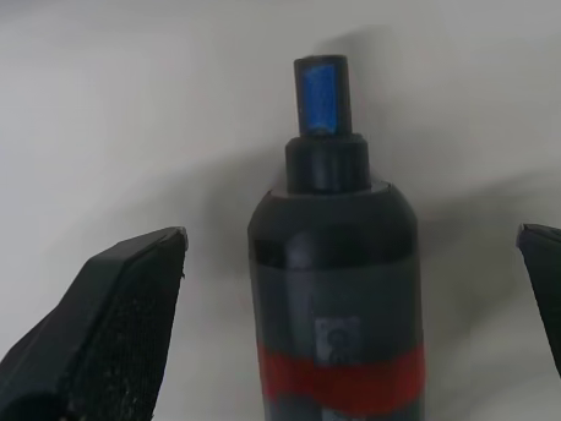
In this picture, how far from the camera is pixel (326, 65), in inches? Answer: 3.7 in
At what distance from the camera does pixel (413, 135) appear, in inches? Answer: 4.3 in
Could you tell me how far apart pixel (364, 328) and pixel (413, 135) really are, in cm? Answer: 4.7 cm
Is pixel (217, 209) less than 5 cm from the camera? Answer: nope
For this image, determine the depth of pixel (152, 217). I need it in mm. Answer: 117 mm
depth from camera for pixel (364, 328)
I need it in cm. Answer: 9.0 cm
